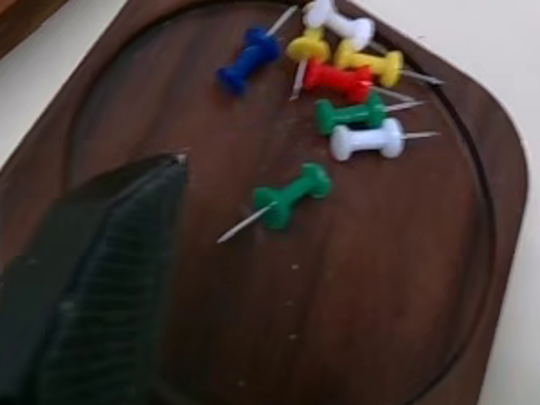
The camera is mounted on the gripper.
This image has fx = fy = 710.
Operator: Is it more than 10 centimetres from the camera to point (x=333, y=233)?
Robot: yes
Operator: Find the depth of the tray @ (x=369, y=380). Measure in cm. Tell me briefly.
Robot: The tray @ (x=369, y=380) is at a depth of 13 centimetres.
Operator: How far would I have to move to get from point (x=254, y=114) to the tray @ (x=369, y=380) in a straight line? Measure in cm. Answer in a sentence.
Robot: In the real scene, point (x=254, y=114) and the tray @ (x=369, y=380) are separated by 5 centimetres, point to point.
